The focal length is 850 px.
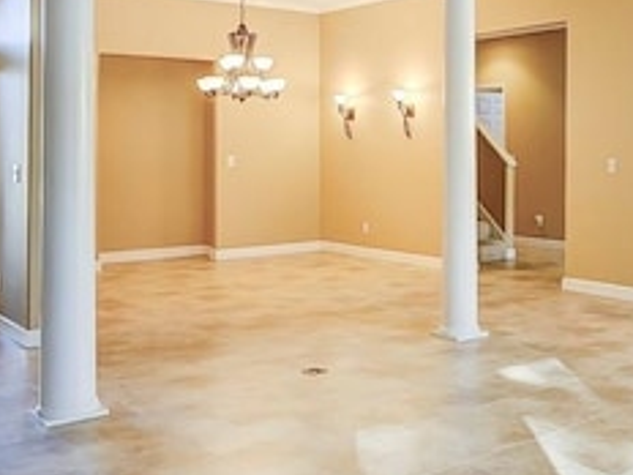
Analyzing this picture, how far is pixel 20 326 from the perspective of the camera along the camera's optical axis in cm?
664

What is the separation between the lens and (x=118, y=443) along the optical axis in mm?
4412

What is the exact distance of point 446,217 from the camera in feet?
20.6

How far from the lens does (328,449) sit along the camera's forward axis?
4151 millimetres

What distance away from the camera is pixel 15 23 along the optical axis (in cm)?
663

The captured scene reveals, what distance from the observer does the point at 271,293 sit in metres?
8.49

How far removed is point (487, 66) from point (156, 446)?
27.4 ft

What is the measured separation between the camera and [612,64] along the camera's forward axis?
7.17 metres

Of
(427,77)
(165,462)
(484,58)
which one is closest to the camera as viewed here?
(165,462)

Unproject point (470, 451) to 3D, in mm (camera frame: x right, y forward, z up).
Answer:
(731, 3963, -985)

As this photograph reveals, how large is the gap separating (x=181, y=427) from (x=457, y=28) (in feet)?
10.9

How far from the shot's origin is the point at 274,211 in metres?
11.2

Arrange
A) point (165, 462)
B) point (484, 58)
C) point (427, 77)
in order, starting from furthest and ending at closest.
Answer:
point (484, 58), point (427, 77), point (165, 462)

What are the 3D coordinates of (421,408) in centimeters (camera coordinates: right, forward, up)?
(59, 466, -91)

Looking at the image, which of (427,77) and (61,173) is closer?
(61,173)

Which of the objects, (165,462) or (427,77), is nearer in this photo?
(165,462)

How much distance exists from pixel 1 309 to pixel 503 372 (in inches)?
156

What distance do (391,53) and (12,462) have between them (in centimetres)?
693

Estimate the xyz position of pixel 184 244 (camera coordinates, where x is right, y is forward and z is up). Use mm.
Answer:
(-1608, 11568, -47)

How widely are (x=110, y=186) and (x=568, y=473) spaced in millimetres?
8419

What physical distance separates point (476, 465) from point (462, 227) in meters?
2.64

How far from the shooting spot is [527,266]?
9.81m
